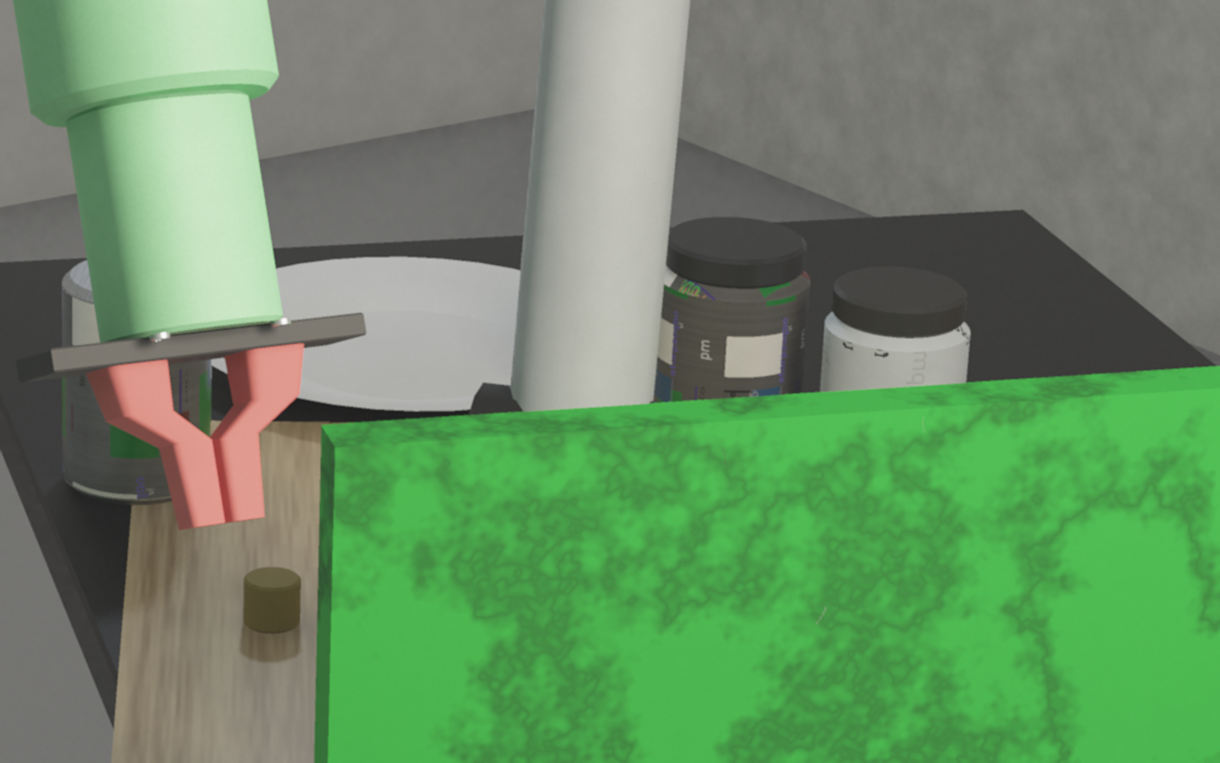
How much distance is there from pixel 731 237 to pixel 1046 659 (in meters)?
0.597

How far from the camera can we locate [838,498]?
1.280 m

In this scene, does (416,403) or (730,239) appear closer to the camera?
(730,239)

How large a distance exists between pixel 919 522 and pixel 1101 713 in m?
0.108

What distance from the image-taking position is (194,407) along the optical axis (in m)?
1.911

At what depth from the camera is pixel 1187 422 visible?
130.9 cm

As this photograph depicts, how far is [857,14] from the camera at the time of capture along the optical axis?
5055mm

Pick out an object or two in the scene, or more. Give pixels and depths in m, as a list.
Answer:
- cylinder [272,600]: 1.773 m

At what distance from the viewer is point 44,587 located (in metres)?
3.853

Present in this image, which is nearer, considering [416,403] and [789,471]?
[789,471]

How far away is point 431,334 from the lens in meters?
2.155

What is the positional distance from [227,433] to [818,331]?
1.257m

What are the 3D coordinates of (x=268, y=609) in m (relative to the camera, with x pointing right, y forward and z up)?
(-0.158, 1.775, -0.105)

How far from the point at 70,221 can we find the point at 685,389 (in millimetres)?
3134

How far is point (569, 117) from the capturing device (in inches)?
56.92

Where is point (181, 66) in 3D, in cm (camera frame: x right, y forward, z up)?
(-10.5, 94.3, 7.7)

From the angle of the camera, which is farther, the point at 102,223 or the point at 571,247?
the point at 571,247

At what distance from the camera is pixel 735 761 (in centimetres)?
130.4
